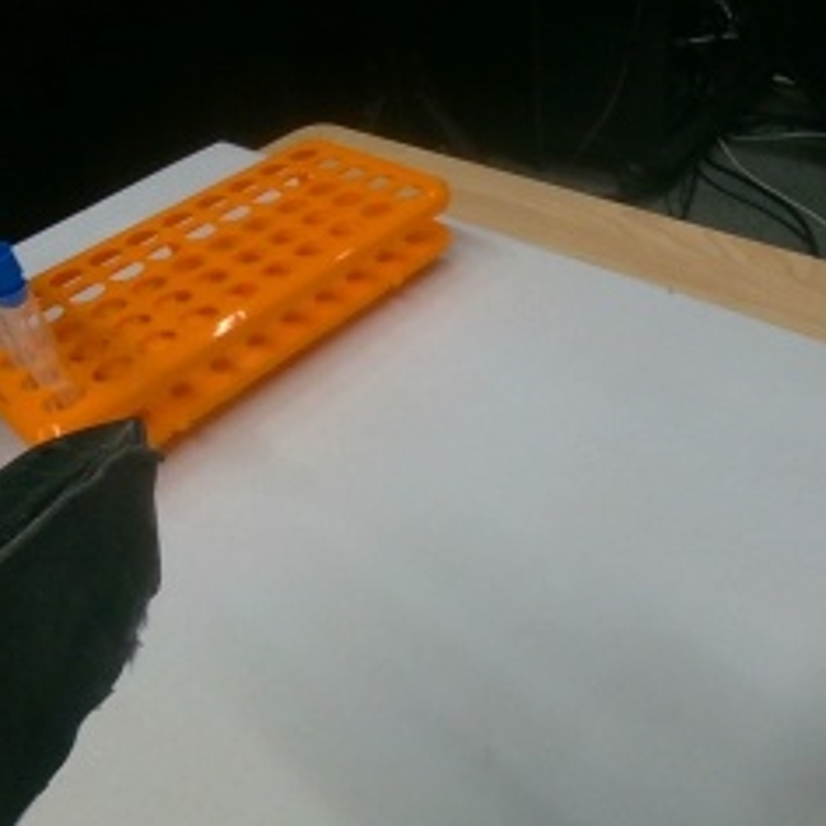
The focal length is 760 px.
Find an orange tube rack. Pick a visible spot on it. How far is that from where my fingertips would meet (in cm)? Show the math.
Where the fingertips would meet: pixel (506, 449), depth ≈ 11.2 cm
Orange tube rack: pixel (194, 302), depth ≈ 35.5 cm
Forward = object depth - fingertip depth = 35.5 - 11.2 = 24.3 cm
Right of the fingertips ≈ -12.6 cm
Down from the fingertips ≈ -5.4 cm
Straight-line distance = √(forward² + right² + down²) = √(24.3² + (-12.6)² + (-5.4)²) = 27.9 cm
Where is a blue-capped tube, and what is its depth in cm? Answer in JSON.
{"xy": [19, 313], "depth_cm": 27.9}
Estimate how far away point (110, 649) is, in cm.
7.7
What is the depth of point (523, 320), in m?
0.392
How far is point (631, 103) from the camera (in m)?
1.548
